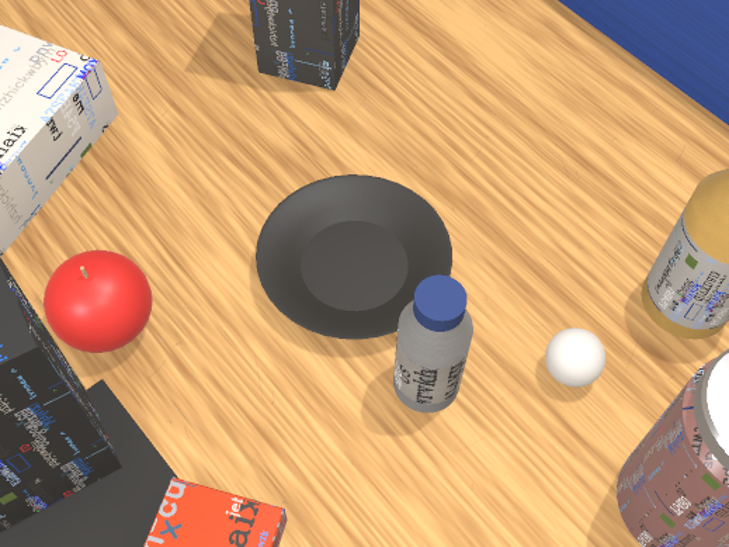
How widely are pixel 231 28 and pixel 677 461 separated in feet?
1.731

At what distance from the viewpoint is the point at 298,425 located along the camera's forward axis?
559 millimetres

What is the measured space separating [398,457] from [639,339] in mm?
192

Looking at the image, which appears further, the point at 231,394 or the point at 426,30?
the point at 426,30

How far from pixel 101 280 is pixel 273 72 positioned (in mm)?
264

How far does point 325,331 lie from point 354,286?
52mm

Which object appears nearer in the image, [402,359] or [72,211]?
[402,359]

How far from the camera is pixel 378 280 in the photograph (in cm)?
61.3

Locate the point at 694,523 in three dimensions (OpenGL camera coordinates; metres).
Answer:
(0.176, -0.133, -0.451)

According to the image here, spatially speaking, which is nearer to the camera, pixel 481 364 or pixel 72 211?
pixel 481 364

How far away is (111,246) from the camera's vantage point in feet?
2.069

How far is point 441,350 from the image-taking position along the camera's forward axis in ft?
1.618

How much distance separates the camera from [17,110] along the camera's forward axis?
0.620 meters

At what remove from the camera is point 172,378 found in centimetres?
57.5

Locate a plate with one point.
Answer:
(350,255)

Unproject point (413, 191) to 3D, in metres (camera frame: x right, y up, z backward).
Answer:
(0.037, 0.061, -0.635)

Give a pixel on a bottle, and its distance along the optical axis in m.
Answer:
[433, 345], 0.491 m

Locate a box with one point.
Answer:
(3, 405)

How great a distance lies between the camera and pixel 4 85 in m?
0.633

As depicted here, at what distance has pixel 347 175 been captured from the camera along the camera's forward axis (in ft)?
2.109
